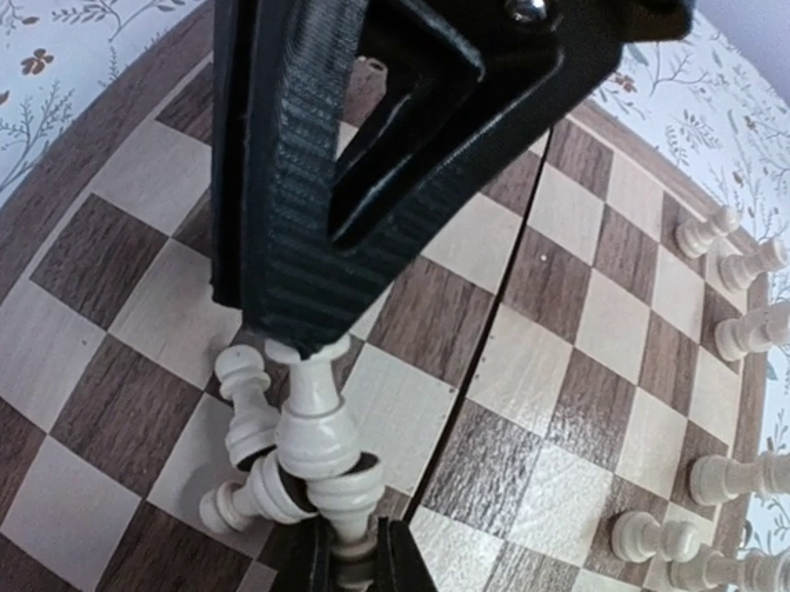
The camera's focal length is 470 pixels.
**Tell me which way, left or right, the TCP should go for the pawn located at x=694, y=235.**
right

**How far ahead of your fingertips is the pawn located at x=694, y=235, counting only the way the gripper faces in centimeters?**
9

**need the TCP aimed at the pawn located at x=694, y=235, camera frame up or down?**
up

